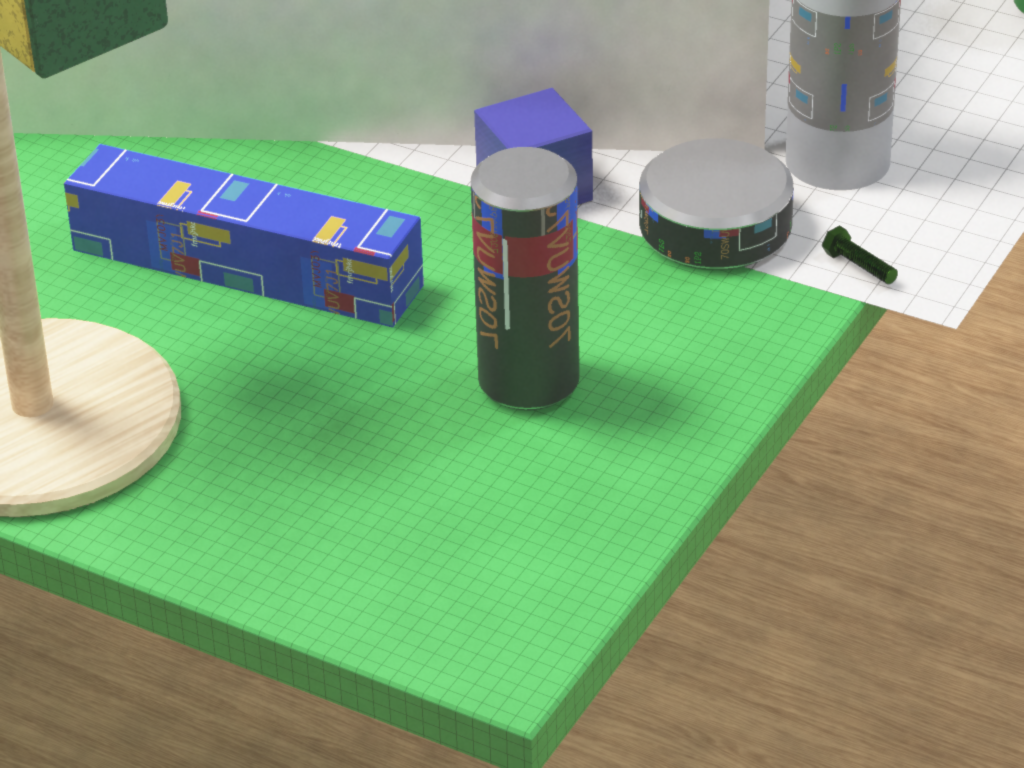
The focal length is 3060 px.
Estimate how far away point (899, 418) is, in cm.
302.4
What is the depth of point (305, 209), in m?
1.647
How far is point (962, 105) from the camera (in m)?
1.795
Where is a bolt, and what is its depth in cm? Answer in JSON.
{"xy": [857, 254], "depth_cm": 166.4}
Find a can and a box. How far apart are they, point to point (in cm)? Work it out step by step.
Can: at (716, 204), depth ≈ 166.2 cm
Box: at (246, 234), depth ≈ 164.2 cm
Offset in the image plane ≈ 25.4 cm
Depth offset = 166.2 - 164.2 = 2.0 cm
Straight-line distance = √(offset in the image plane² + depth offset²) = √(25.4² + 2.0²) = 25.5 cm
